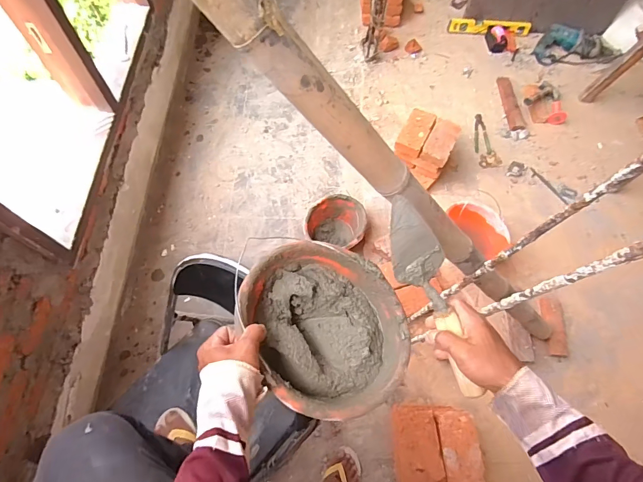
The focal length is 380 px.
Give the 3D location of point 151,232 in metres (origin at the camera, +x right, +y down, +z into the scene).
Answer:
(-0.742, -0.036, 1.643)

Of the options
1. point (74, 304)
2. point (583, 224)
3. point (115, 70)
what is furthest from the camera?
point (583, 224)

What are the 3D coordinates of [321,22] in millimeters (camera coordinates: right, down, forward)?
(-2, -1344, 2315)

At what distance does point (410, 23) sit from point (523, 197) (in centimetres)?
118.3

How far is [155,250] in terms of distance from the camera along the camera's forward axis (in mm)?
1636

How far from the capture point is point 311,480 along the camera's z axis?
4.214 ft

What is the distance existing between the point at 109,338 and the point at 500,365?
1.375m

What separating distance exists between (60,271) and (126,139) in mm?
605

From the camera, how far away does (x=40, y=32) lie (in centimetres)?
103.4

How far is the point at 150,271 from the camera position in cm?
160.1

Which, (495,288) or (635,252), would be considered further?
(495,288)

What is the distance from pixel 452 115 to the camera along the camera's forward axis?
1977 millimetres

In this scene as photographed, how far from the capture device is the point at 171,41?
1839mm

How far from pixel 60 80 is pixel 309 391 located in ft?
4.160

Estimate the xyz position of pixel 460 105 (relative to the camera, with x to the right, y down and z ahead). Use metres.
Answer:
(0.737, -0.718, 1.990)

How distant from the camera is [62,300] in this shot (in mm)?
1100

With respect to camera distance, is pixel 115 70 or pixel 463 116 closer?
pixel 115 70

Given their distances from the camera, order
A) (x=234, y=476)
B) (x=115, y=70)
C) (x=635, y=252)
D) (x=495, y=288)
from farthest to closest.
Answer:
1. (x=115, y=70)
2. (x=495, y=288)
3. (x=234, y=476)
4. (x=635, y=252)

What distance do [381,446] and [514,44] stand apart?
2247mm

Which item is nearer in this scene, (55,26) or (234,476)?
(234,476)

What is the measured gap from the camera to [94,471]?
0.443 meters

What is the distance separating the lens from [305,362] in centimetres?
52.7

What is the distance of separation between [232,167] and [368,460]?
1.375 m
